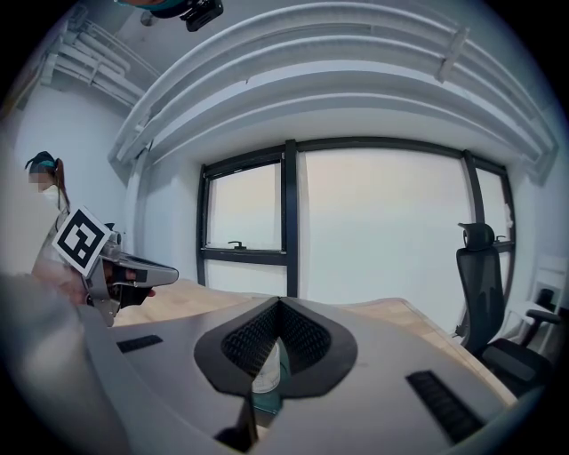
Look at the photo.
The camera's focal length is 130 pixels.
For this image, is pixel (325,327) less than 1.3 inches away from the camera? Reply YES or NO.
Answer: NO
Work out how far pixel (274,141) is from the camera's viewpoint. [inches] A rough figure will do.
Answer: That's 36 inches.
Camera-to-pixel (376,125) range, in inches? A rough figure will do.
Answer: Pixel (376,125) sits about 25 inches away.
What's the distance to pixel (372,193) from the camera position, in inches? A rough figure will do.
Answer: Roughly 32 inches from the viewpoint.
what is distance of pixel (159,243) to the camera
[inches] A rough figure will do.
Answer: The depth is 38 inches.
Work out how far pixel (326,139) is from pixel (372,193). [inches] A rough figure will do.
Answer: Somewhere around 20 inches.
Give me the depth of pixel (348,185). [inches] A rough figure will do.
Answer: It's 34 inches away.
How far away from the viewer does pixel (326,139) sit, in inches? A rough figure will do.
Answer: Estimated at 34 inches.
